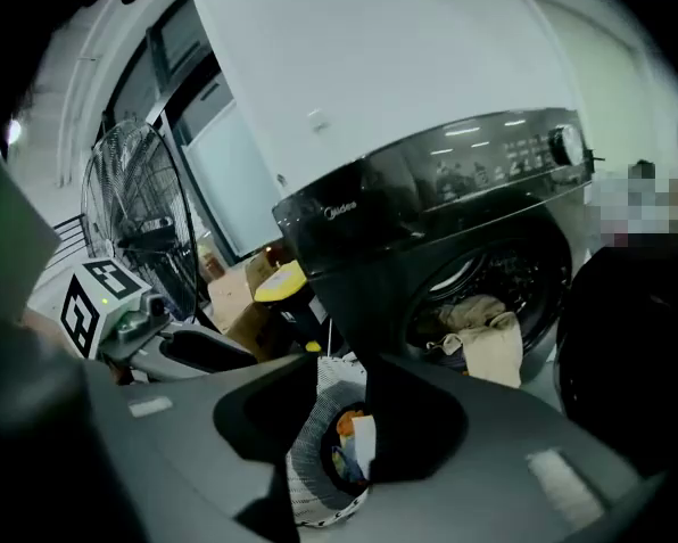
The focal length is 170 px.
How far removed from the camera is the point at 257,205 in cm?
136.2

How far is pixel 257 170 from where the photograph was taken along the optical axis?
121.3 centimetres

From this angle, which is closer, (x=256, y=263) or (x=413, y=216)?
(x=413, y=216)

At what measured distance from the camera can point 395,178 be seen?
188 mm

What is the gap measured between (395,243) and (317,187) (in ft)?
0.422

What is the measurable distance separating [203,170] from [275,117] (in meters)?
1.078

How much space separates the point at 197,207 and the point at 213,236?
0.329m

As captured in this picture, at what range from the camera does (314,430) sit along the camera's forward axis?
1.617 feet

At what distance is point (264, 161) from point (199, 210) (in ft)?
3.410

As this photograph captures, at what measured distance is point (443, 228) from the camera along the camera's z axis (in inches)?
7.94

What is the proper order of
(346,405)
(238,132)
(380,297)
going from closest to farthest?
1. (380,297)
2. (346,405)
3. (238,132)

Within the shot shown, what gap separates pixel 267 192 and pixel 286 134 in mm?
600

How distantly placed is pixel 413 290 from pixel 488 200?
0.562ft

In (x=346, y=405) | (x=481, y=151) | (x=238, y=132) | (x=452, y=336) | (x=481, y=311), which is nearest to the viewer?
(x=481, y=151)

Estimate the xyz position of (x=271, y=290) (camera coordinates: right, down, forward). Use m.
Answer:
(-0.356, 0.101, 0.867)

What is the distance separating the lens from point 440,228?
20.2 cm

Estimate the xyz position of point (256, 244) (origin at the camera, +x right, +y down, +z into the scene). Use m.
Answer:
(-0.791, -0.262, 1.551)

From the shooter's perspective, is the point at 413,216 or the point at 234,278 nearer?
the point at 413,216

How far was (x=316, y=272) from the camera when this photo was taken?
11.10 inches

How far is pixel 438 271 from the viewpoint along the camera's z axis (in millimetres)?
241

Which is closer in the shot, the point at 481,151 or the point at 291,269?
the point at 481,151

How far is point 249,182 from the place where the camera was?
4.165ft

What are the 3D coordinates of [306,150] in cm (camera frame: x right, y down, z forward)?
(-17.9, -66.0, 82.2)
